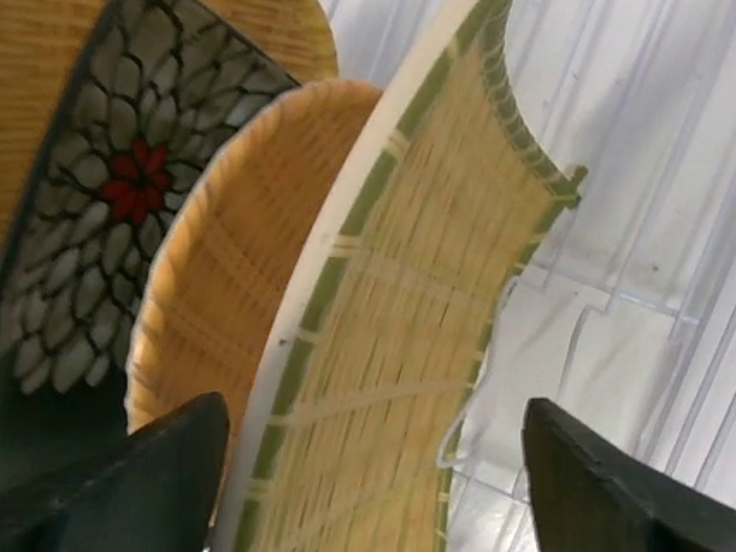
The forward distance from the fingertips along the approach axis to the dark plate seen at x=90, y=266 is 67 millimeters.
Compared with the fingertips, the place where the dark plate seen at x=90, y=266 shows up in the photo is higher.
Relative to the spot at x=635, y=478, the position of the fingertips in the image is higher.
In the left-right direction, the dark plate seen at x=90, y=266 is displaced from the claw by 90 millimeters to the left.
